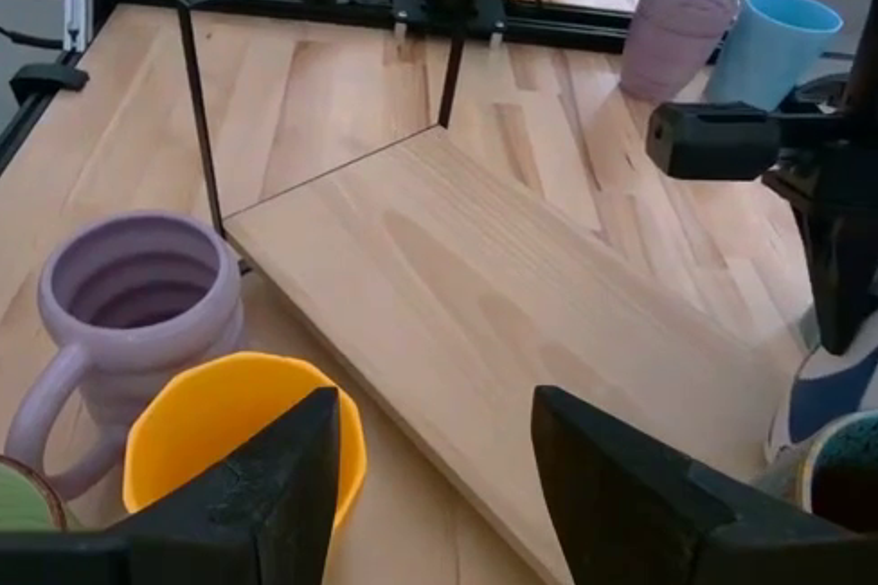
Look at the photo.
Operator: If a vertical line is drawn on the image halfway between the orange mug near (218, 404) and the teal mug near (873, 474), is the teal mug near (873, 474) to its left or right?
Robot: right
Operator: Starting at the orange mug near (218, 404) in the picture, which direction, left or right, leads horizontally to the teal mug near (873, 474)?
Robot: right
